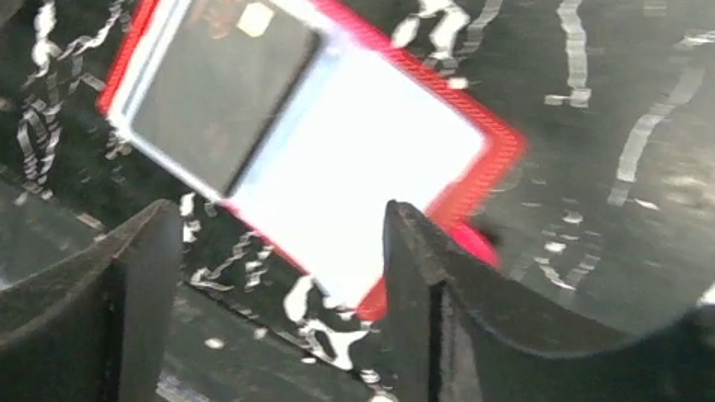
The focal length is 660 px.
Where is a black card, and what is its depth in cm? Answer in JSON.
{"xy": [243, 48], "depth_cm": 25.4}
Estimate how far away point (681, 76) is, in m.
0.218
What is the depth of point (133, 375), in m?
0.111
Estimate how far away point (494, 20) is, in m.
0.234
